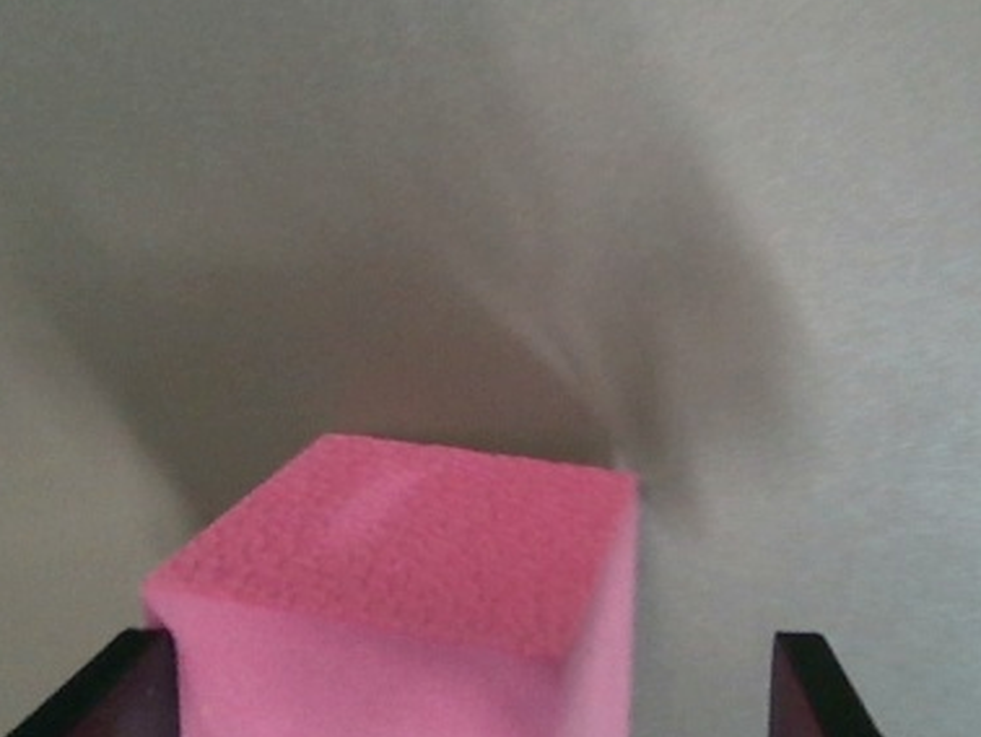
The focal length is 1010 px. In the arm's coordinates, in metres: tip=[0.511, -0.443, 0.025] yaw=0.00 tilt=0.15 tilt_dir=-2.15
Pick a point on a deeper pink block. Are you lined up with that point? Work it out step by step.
Deeper pink block: at (403, 681)
Where the gripper would land: (477, 682)
Offset right in the picture ≈ -0.005 m
Offset up in the picture ≈ 0.017 m
Picture right, in the arm's axes = (cos(yaw), sin(yaw)) = (cos(0.00), sin(0.00)) = (1.000, 0.000)
Picture up, in the arm's axes = (-sin(yaw), cos(yaw)) = (0.000, 1.000)
Move = offset right × picture right + offset up × picture up = -0.005 × (1.000, 0.000) + 0.017 × (0.000, 1.000) = (-0.005, 0.017) m
New position = tip + move = (0.511, -0.443) + (-0.005, 0.017) = (0.506, -0.426) m
Distance to move = √((-0.005)² + 0.017²) = 0.018 m
Lined up (within 0.02 m)? 0.018 < 0.02, so yes
